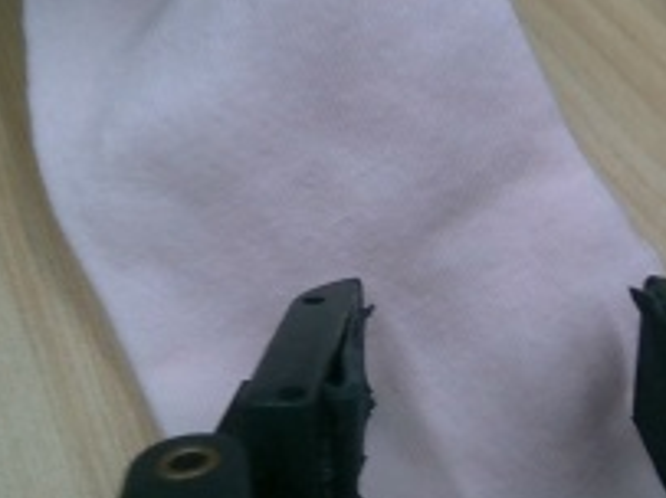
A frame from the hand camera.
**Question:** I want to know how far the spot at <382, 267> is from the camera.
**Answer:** Maybe 10.2 centimetres.

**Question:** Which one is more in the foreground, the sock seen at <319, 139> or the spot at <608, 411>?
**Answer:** The spot at <608, 411>, I think.

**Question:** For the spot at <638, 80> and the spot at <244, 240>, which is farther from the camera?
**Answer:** The spot at <638, 80> is further away.

